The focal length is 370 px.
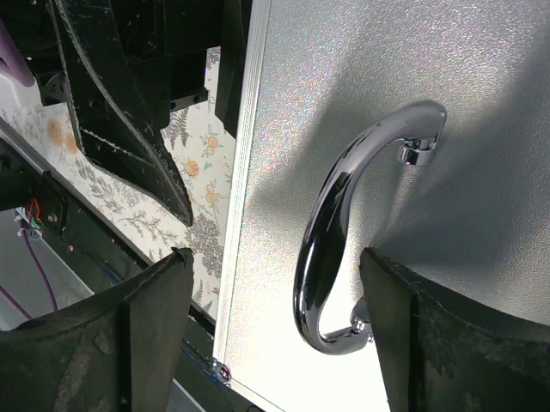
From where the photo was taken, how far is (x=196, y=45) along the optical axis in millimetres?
221

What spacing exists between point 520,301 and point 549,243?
22 millimetres

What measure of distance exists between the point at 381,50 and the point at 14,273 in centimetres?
83.7

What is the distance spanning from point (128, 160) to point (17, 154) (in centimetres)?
51.1

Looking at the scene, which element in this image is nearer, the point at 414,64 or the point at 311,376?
the point at 414,64

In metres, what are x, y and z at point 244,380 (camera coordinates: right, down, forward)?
(-0.018, 0.101, 0.212)

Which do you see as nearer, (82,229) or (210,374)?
(210,374)

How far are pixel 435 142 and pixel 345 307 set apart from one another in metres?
0.08

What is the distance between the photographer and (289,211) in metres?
0.17

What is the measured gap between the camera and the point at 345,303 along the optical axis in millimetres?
160

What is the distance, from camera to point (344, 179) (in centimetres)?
11.7

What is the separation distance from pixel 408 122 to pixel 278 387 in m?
0.15

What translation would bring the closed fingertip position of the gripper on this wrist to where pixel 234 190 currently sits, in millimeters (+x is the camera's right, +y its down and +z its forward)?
(-21, -28, 31)

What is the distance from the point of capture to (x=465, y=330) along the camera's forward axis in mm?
67

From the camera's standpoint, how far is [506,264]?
12.3 cm

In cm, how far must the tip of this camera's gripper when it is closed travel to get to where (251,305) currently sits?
5.6

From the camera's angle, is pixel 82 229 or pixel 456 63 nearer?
pixel 456 63

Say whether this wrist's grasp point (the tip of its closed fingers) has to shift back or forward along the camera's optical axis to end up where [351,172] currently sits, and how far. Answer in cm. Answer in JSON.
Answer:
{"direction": "back", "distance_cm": 3.3}

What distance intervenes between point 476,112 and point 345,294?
0.09m

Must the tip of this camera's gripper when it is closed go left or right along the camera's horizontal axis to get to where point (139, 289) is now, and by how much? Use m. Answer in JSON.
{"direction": "left", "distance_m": 0.037}

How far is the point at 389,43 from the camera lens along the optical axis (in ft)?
0.42

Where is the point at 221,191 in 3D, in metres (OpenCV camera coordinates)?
(-0.057, -0.015, 0.395)

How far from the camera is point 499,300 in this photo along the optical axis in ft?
0.42

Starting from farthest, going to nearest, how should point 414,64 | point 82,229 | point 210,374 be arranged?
1. point 82,229
2. point 210,374
3. point 414,64

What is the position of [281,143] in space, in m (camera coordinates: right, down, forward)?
(0.003, -0.026, 0.159)

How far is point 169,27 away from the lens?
0.20 m

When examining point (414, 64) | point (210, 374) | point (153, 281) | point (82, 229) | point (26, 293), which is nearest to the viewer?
point (153, 281)
